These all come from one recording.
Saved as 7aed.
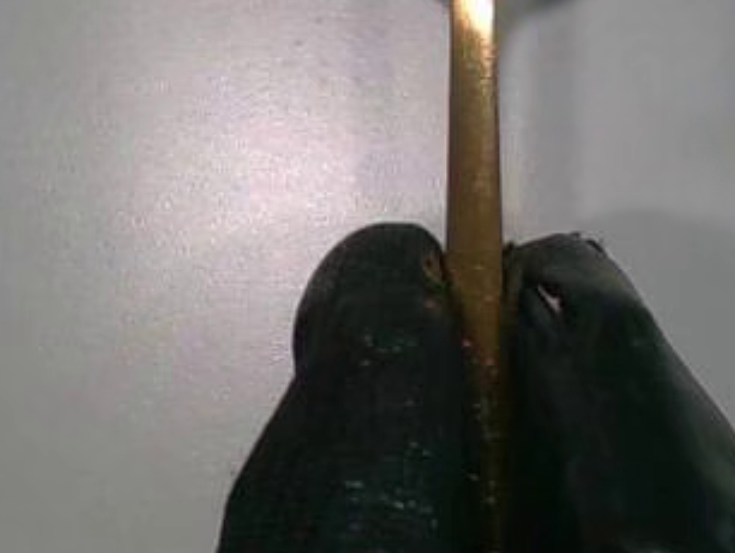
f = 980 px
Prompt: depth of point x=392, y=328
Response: 7.8 cm

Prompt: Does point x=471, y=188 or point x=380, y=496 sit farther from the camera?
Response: point x=471, y=188

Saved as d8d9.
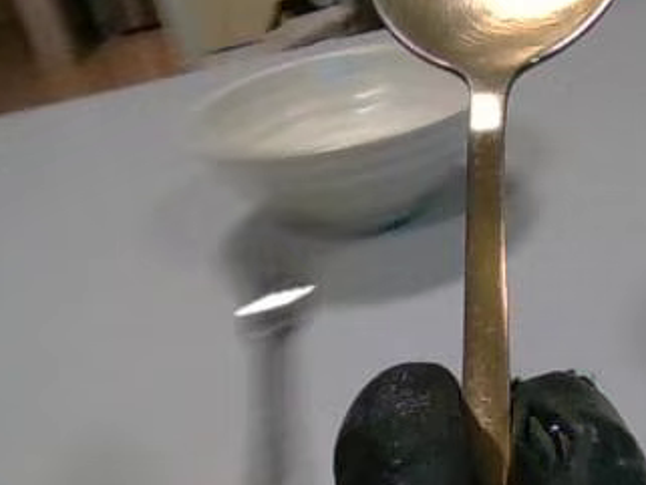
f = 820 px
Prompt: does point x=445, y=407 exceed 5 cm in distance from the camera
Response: yes

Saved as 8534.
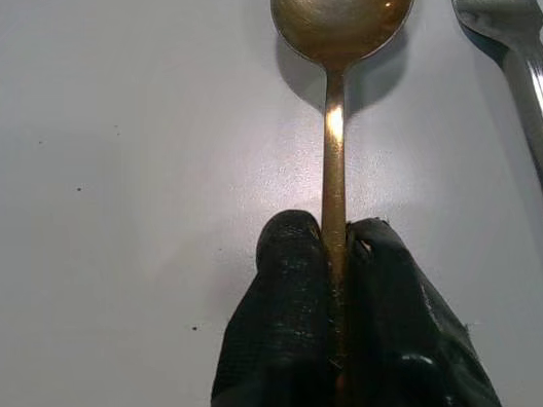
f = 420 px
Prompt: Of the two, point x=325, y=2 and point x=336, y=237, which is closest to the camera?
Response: point x=336, y=237

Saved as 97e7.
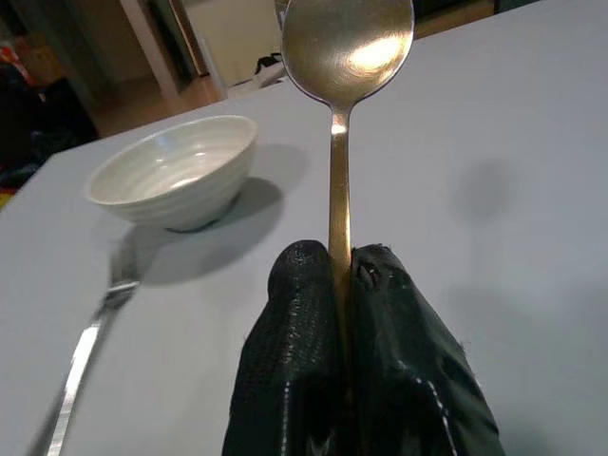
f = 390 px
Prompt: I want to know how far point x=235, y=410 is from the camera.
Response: 6.2 cm

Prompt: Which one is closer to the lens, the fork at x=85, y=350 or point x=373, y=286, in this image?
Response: point x=373, y=286

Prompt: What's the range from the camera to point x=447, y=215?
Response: 29.3 cm

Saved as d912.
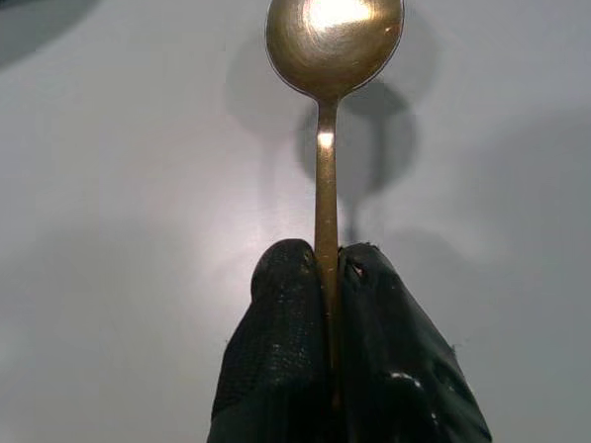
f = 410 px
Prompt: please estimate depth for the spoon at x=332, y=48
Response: 12.5 cm

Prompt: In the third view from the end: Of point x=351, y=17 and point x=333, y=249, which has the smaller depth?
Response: point x=333, y=249

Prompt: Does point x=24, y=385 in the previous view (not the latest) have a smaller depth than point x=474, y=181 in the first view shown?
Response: no

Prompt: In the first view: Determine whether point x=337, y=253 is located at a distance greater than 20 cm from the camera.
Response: no

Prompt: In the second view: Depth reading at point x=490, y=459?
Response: 8.6 cm

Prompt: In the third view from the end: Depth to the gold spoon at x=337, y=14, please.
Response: 11.7 cm

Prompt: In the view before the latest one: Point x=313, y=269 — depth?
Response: 8.0 cm

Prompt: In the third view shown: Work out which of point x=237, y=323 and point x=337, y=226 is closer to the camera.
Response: point x=237, y=323

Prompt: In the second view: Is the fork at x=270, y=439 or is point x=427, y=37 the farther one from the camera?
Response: the fork at x=270, y=439

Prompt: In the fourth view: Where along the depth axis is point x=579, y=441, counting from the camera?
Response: 16.1 cm

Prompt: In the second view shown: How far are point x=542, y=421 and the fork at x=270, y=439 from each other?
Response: 22.5 cm

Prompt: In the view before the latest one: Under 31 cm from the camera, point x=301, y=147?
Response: no

